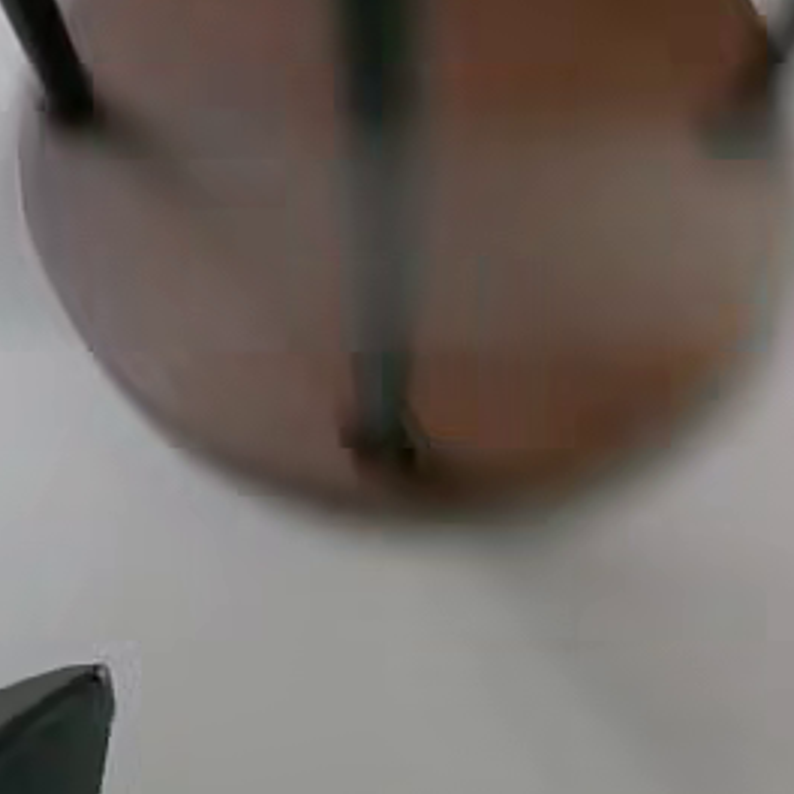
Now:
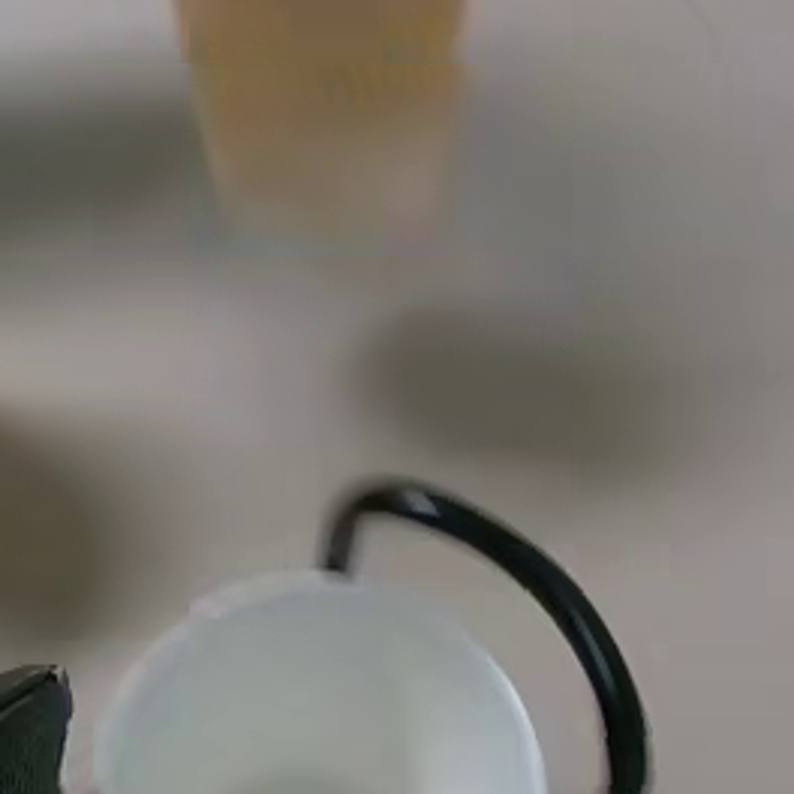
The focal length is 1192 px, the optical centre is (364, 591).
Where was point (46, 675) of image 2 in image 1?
on the gripper
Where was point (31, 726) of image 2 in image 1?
on the gripper
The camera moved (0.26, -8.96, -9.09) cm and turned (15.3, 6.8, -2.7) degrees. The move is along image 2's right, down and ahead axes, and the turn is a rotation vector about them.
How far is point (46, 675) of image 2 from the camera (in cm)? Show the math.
In image 1: it moves with the camera, so can't triangulate
Depth ≈ 10.2 cm
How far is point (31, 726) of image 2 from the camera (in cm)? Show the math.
In image 1: it moves with the camera, so can't triangulate
Depth ≈ 9.5 cm
